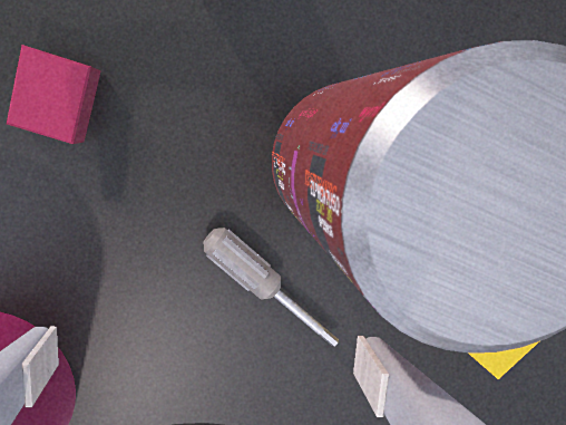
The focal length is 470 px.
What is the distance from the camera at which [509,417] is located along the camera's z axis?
26.1 centimetres

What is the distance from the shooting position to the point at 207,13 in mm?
198

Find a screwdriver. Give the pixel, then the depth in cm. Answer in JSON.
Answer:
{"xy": [255, 274], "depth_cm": 20.9}

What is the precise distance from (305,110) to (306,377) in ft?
0.450

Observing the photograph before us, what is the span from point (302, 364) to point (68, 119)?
0.159 meters

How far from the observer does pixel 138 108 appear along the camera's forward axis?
0.201 meters

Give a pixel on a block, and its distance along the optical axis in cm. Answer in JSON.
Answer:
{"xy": [52, 96], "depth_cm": 17.7}

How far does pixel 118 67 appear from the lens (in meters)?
0.196

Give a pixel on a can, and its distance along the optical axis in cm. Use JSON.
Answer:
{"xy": [476, 190], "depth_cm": 9.9}

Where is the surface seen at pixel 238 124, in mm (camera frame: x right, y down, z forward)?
(-20, -39, 209)

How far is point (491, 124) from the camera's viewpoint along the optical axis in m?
0.097

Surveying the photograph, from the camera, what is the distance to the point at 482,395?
0.256 m

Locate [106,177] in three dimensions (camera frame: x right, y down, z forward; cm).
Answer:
(-8.0, -1.6, 20.4)

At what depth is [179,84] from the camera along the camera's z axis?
20.2cm

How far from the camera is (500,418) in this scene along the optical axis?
0.261 m
